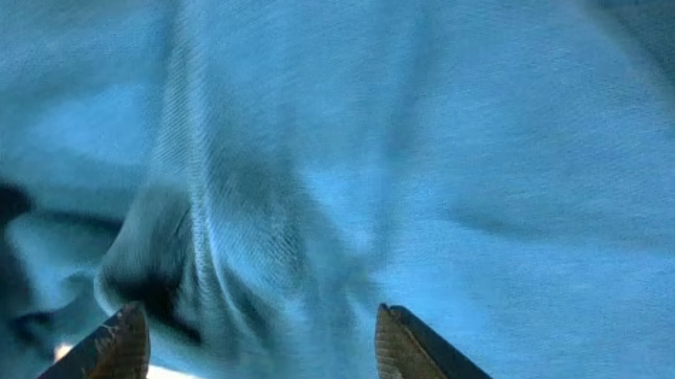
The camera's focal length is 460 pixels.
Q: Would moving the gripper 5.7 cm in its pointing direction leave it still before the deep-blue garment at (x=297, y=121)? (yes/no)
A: yes
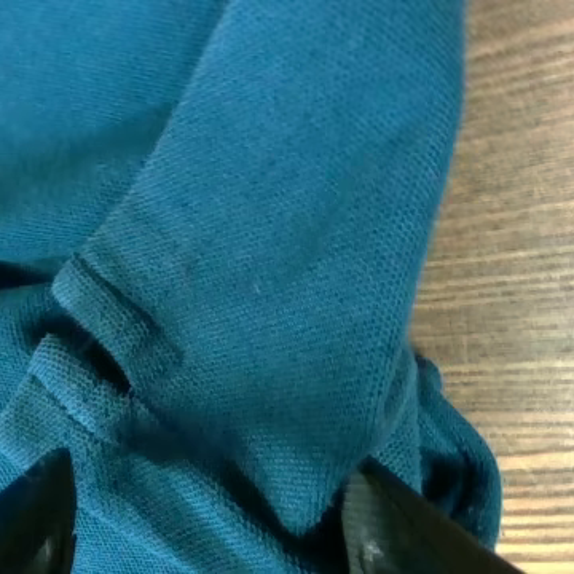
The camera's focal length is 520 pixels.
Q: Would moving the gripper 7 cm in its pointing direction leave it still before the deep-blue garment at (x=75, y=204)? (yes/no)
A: no
